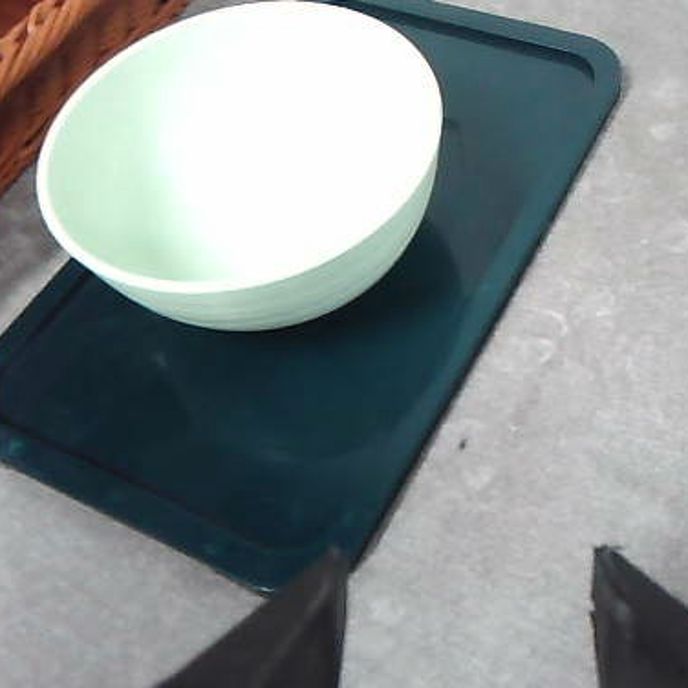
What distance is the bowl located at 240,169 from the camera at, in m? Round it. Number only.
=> 0.32
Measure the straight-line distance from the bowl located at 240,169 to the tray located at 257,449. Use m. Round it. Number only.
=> 0.11
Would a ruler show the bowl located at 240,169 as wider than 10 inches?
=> no
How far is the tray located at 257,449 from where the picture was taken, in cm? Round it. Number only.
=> 28
